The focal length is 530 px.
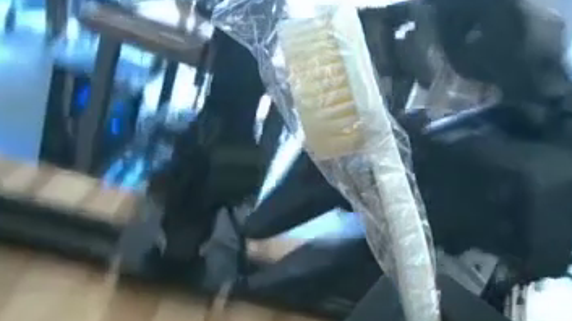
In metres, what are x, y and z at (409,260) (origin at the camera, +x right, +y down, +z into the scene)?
(0.022, 0.017, 0.089)

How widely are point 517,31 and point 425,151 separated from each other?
3.71 inches

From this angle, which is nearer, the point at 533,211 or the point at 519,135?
the point at 533,211

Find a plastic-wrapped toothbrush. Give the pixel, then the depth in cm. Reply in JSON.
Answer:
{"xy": [332, 112], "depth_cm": 9.9}

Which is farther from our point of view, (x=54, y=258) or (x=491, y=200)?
(x=54, y=258)

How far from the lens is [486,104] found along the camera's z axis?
27.5 cm

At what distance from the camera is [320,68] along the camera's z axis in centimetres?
10.1

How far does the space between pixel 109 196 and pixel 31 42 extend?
12.471 ft

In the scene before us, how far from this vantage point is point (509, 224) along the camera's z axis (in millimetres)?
217

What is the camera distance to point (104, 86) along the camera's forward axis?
1885mm

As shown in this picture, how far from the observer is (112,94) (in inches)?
76.05

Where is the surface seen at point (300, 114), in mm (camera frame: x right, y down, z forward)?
(3, -9, 101)

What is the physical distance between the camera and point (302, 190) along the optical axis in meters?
0.224

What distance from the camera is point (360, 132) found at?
0.096 meters

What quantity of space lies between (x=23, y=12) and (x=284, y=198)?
430.9cm

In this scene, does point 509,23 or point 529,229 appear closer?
point 529,229

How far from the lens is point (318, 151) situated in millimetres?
100
